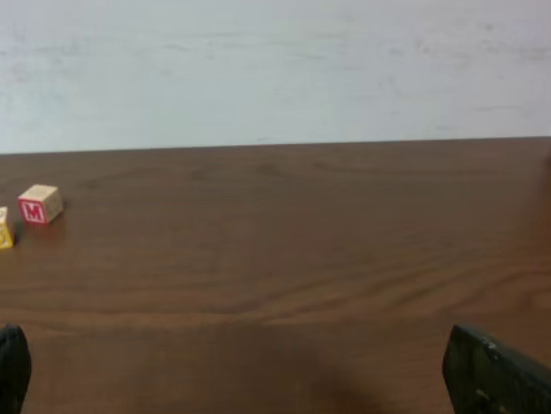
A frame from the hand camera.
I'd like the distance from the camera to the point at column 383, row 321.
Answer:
roughly 33.5 centimeters
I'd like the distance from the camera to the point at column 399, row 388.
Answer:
roughly 28.5 centimeters
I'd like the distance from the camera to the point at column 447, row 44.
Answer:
roughly 59.2 centimeters
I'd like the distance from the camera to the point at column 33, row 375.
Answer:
roughly 26.7 centimeters
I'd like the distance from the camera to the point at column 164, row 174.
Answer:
roughly 52.5 centimeters
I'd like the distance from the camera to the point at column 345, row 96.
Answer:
roughly 60.4 centimeters
